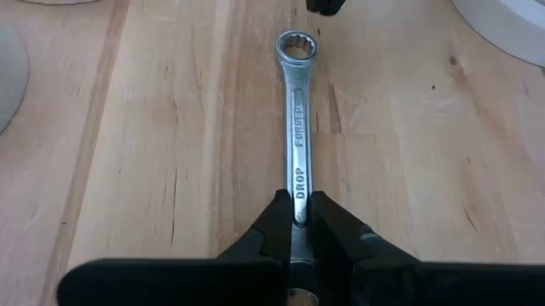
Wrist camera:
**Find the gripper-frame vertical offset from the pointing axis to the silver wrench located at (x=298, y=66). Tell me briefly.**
The gripper should go 5.0 cm up.

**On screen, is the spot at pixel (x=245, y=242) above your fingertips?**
No.

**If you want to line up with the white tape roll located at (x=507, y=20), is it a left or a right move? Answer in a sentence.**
Measured against the claw, the white tape roll located at (x=507, y=20) lies right.

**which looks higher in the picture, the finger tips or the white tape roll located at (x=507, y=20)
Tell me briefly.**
The white tape roll located at (x=507, y=20) is higher in the picture.

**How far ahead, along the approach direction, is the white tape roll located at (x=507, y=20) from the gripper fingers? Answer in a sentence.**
In the gripper's forward direction, the gap from the tips to the white tape roll located at (x=507, y=20) measures 3.9 cm.

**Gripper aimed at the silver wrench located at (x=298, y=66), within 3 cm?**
No.

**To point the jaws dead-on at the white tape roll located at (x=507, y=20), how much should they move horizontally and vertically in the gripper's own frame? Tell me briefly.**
You'd move 9.4 cm right and 6.9 cm up.

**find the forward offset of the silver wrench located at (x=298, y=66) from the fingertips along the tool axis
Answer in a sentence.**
Along the tool axis, the silver wrench located at (x=298, y=66) sits beyond the tool tip by 0.9 cm.

